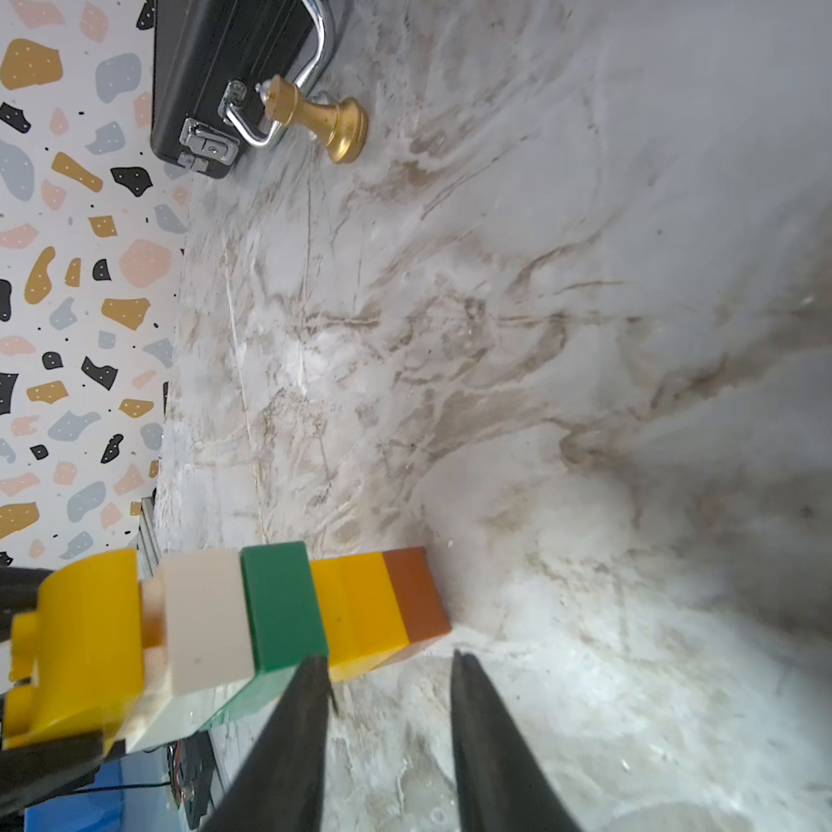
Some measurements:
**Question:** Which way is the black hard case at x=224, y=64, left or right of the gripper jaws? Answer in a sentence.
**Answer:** In the photo, the black hard case at x=224, y=64 is found to the left of the gripper.

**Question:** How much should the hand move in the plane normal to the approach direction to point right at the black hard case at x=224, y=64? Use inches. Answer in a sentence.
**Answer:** In the gripper frame, pointing the fingers straight at the black hard case at x=224, y=64 calls for a shift of 4.4 inches left and 5.6 inches up.

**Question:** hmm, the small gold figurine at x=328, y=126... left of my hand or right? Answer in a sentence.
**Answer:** To grasp the small gold figurine at x=328, y=126, the jaws have to slide left.

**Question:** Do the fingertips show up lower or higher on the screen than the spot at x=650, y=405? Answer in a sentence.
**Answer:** In the image, the fingertips appear lower than the spot at x=650, y=405.

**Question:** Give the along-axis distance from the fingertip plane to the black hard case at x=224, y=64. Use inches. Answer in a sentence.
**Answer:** Moving straight along its axis, the tool tip reaches the level of the black hard case at x=224, y=64 after 12.0 inches.

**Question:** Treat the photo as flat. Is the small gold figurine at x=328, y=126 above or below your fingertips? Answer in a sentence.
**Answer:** The small gold figurine at x=328, y=126 appears above the fingertips in the photo.

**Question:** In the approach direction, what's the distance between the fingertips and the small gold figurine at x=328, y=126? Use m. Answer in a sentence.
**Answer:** To be level with the small gold figurine at x=328, y=126, the gripper must still advance 0.202 metres.

